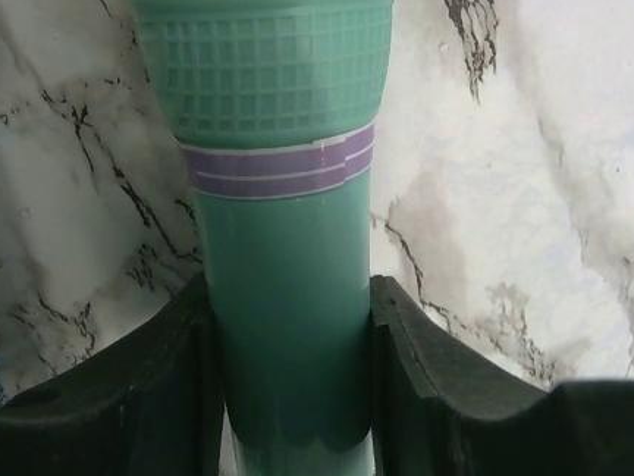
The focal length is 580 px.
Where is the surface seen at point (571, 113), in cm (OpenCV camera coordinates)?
(8.5, -4.1, 18.8)

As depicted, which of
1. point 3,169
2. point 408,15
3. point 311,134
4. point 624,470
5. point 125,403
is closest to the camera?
point 624,470

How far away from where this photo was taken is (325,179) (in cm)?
9.6

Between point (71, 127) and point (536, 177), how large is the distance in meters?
0.144

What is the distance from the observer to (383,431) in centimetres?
10.6

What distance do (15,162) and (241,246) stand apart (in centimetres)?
5.8

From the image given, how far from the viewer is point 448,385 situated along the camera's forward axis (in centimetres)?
7.7

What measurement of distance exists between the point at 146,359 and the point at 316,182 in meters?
0.039

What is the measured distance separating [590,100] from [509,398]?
0.501 ft

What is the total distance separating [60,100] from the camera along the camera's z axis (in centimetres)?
12.1

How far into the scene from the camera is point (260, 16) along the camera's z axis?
0.265 ft

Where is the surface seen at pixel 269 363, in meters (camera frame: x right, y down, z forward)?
(-0.009, 0.024, 0.110)

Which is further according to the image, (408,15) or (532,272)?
(532,272)

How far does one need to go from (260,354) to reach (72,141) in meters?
0.063

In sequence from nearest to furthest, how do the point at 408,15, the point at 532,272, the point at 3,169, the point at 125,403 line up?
1. the point at 125,403
2. the point at 3,169
3. the point at 408,15
4. the point at 532,272

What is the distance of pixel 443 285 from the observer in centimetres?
19.3

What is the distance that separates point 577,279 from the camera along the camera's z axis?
22.4 cm

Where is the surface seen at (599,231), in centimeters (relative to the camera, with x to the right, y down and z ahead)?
(10.8, -0.3, 21.9)

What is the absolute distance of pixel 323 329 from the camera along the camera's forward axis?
10.8 centimetres

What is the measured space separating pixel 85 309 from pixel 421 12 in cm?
11.5

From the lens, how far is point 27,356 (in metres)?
0.140

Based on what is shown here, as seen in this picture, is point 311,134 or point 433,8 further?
point 433,8

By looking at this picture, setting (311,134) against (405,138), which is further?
(405,138)
